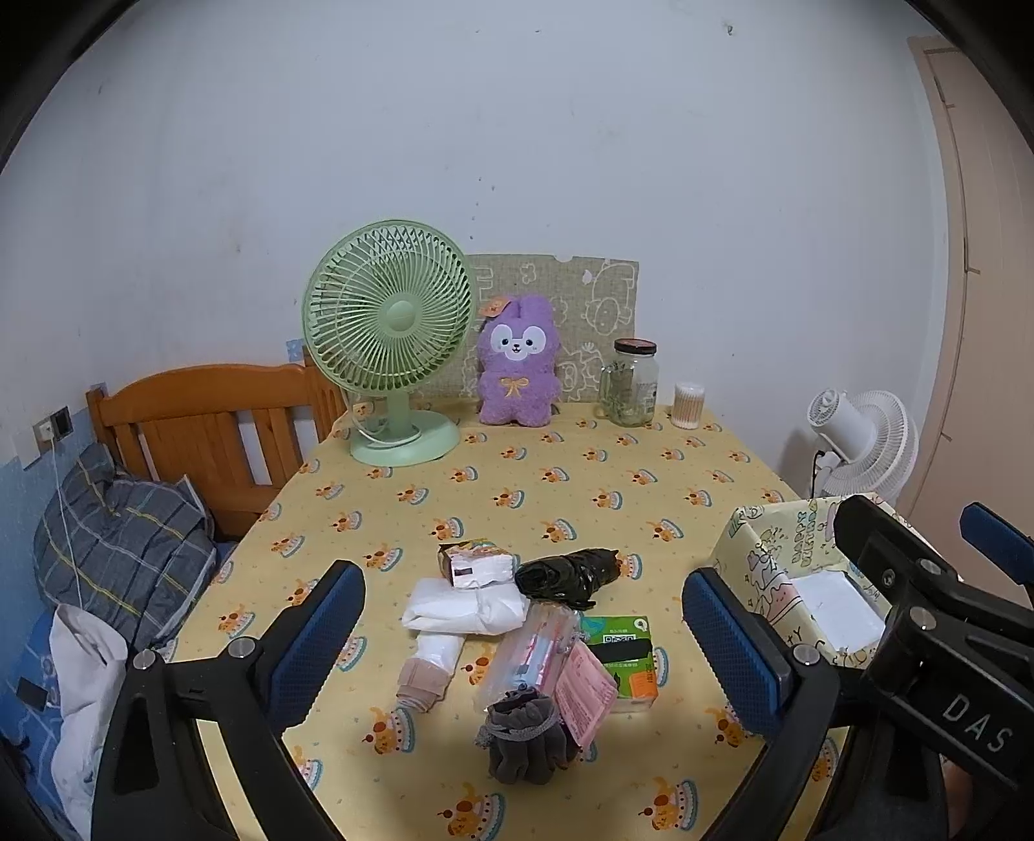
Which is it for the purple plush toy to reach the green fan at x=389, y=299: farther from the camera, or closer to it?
closer

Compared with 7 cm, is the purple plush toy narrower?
nope

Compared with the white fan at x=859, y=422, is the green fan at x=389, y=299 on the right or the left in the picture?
left

